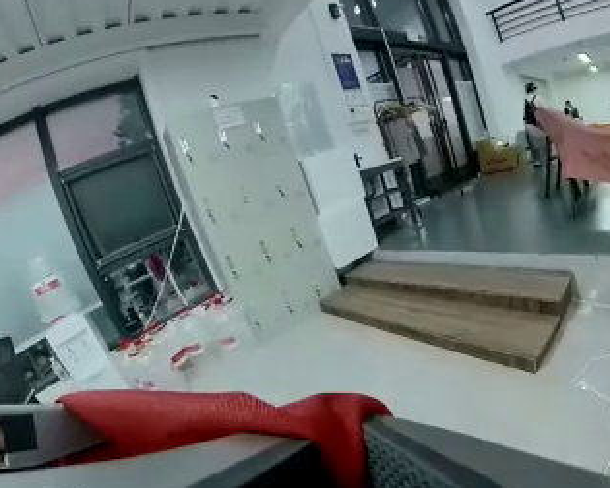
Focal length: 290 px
nearer to lens (the point at (268, 171) / the point at (467, 16)) = the point at (268, 171)
the point at (488, 161) range from camera = 14 feet
depth of the point at (516, 287) = 4 feet
camera distance difference the point at (504, 152) vs the point at (248, 347) = 7 feet
depth reading for the point at (363, 289) = 7 feet
